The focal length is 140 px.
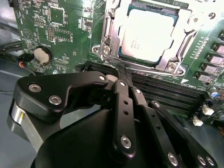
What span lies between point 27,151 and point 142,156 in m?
0.109

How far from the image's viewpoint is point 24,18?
0.498 ft

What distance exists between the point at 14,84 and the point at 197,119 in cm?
23.4

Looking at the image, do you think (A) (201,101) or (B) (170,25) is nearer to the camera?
(B) (170,25)

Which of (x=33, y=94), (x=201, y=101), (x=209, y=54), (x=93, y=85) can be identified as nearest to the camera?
(x=33, y=94)

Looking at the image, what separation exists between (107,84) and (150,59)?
0.181 feet

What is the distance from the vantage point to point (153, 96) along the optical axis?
170 millimetres

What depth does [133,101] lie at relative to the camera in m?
0.110

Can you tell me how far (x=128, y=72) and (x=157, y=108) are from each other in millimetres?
54

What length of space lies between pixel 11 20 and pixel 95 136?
0.192 m

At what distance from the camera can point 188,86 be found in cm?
15.4

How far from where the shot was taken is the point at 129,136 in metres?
0.065

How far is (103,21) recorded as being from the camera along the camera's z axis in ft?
0.428

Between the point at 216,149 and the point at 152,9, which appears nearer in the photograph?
the point at 152,9

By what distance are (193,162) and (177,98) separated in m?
0.099

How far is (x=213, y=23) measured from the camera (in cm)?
11.6

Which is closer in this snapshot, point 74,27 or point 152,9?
point 152,9

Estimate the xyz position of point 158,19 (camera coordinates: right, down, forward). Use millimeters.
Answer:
(40, -54, 117)

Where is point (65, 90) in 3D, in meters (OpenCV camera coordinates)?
(-0.027, 0.004, 0.080)

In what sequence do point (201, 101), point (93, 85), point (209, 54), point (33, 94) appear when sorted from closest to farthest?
point (33, 94)
point (93, 85)
point (209, 54)
point (201, 101)

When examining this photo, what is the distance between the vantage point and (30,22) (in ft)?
0.500

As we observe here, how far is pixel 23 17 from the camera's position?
0.151 m

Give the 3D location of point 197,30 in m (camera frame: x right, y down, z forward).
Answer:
(0.074, -0.045, 0.118)
